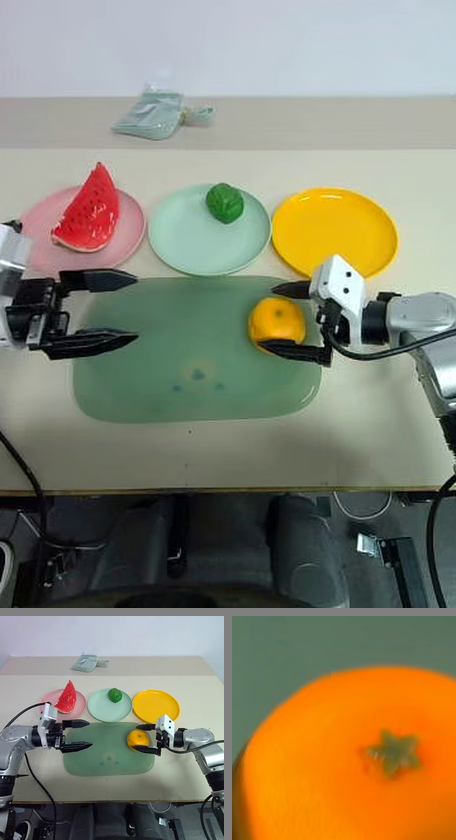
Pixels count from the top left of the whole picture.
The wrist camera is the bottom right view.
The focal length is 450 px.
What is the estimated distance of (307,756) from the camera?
0.282 feet

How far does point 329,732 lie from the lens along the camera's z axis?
3.48 inches

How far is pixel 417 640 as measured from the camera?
0.580 ft

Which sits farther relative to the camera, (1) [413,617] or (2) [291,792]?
(1) [413,617]

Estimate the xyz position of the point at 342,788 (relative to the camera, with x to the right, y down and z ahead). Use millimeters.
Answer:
(0, 11, 81)

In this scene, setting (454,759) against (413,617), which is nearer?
(454,759)

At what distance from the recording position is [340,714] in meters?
0.091

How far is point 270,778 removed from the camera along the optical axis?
0.086 m

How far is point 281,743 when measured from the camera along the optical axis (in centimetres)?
9.0

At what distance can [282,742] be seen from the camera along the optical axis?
3.53 inches

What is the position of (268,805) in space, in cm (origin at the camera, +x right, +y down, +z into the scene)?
(-1.4, 1.4, 8.3)

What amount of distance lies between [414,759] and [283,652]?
98 millimetres

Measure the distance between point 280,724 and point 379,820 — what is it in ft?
0.098

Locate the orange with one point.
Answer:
(381, 808)

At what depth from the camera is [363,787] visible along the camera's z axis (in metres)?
0.081
